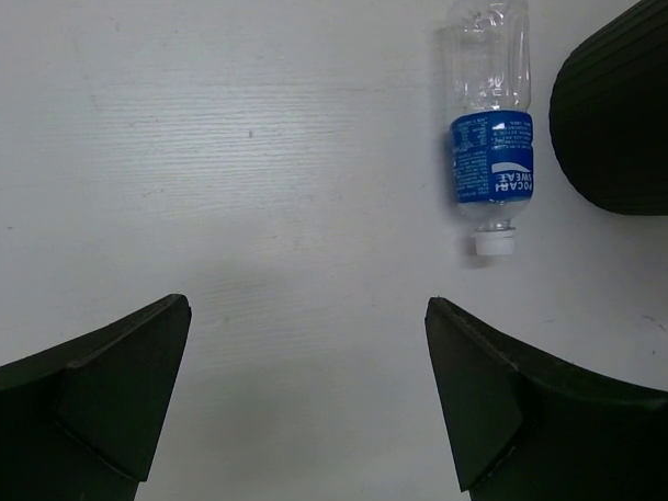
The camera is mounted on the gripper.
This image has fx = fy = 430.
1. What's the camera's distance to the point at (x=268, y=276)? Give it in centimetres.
The depth is 35.0 cm.
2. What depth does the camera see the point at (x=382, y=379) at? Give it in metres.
Approximately 0.375 m.
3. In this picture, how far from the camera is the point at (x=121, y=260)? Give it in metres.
I'd estimate 0.323 m.
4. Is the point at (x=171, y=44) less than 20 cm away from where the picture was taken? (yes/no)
No
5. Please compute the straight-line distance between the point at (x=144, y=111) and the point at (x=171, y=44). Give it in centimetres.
5.7 cm or so.
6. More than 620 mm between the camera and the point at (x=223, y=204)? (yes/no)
No
